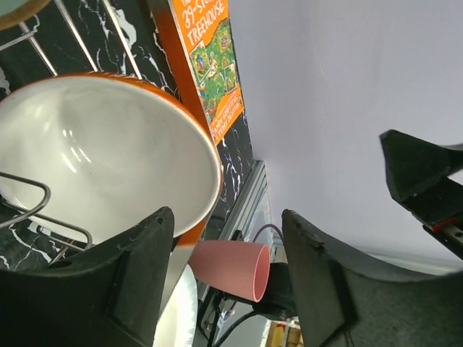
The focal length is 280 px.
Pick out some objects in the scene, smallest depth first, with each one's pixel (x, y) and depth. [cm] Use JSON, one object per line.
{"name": "metal dish rack", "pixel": [28, 35], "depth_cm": 18.4}
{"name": "white plate", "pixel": [176, 327], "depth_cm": 33.3}
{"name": "orange book", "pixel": [195, 35], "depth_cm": 33.5}

